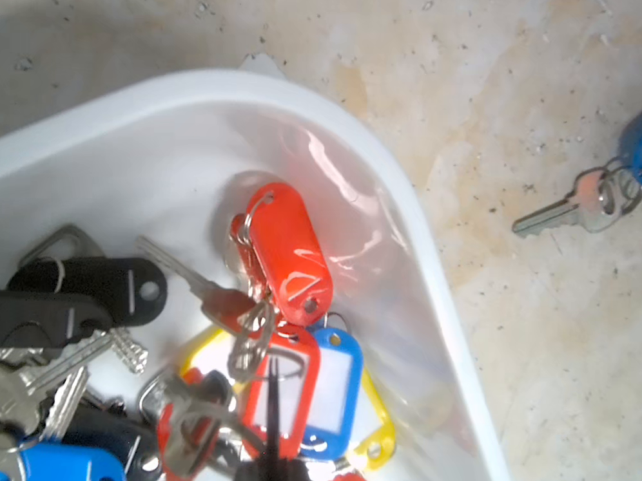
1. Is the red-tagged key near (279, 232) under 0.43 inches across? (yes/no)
no
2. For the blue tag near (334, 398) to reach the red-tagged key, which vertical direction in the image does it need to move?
up
